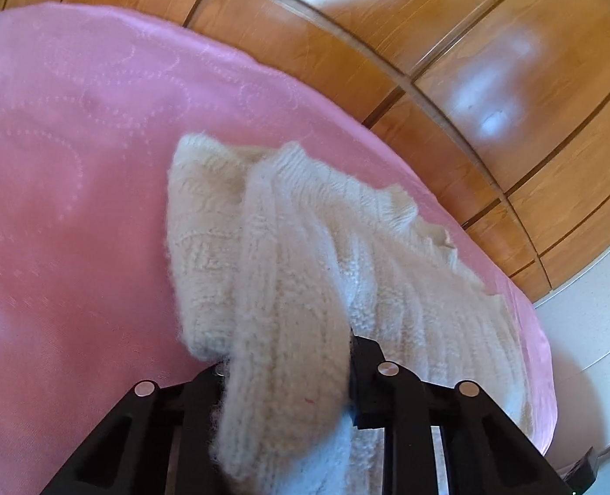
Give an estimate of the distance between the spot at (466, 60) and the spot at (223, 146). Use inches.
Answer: 18.2 inches
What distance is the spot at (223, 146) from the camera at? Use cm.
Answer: 16.1 centimetres
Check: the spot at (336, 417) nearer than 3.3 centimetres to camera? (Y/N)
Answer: N
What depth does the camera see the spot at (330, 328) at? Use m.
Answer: 0.093 metres
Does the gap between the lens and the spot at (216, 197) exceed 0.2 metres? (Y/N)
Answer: N
